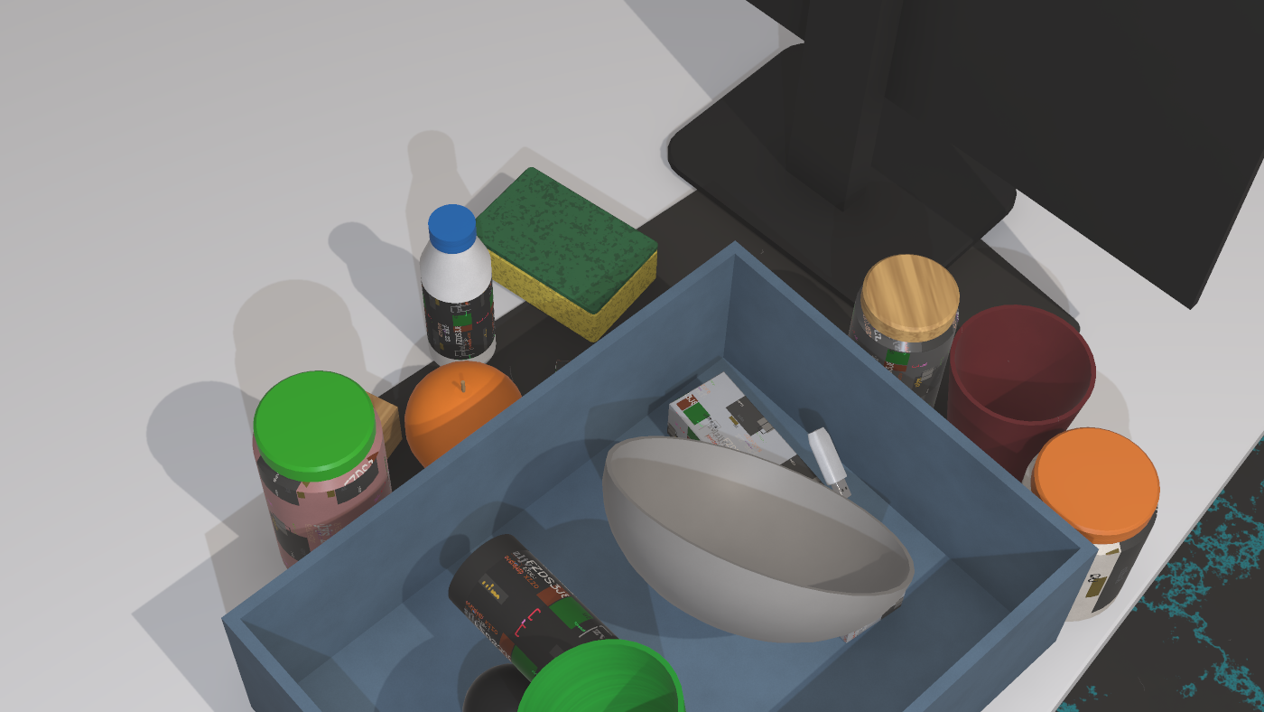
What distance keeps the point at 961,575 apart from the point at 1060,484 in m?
0.116

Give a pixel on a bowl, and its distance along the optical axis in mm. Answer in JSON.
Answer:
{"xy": [752, 534], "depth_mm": 1185}

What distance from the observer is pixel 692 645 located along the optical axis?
1.183 meters

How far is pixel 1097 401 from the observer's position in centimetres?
130.0

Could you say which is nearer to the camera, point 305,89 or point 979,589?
point 979,589

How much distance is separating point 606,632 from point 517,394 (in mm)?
198

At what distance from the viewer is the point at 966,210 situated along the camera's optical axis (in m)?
1.376

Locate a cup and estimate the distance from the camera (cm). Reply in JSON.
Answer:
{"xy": [1017, 381], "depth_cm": 126.1}

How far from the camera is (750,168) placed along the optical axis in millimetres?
1394

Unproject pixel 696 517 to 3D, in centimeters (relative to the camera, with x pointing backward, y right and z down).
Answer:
(-117.9, 4.0, 10.0)

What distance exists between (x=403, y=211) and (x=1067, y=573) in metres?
0.556

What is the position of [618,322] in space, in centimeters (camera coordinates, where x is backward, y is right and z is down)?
(-132.5, -0.9, -2.4)

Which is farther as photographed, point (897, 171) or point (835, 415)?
point (897, 171)

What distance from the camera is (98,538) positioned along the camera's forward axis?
1.222 metres

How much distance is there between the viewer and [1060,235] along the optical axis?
1381 millimetres

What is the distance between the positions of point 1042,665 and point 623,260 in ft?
1.268

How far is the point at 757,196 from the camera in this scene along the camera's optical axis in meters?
1.379

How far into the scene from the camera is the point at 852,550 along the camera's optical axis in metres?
1.163

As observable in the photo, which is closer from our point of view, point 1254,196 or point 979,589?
point 979,589
